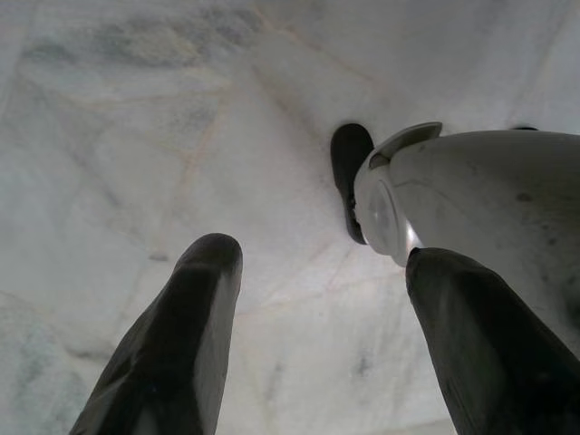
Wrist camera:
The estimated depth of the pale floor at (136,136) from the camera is 0.602 m.
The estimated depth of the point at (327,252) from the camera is 0.633 m.
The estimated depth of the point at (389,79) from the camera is 0.567 m.
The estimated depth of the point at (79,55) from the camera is 0.582 m.
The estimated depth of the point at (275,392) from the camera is 0.691 m.
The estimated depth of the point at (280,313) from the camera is 0.660 m.
